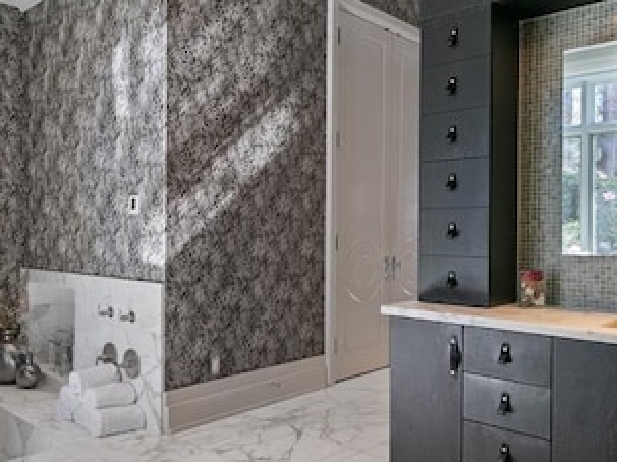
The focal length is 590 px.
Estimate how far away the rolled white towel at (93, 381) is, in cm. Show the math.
Edges: (65, 392), (118, 368)
Real span ≈ 37.4 cm
Apparent span = √((118 − 65)² + (392 − 368)²) = 58 px
Distance from the camera = focal length × real span ÷ apparent span = 590 × 37.4 ÷ 58 = 380.4 cm
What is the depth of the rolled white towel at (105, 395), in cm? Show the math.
Edges: (81, 399), (136, 392)
Real span ≈ 34.8 cm
Apparent span = √((136 − 81)² + (399 − 392)²) = 55 px
Distance from the camera = focal length × real span ÷ apparent span = 590 × 34.8 ÷ 55 = 373.3 cm
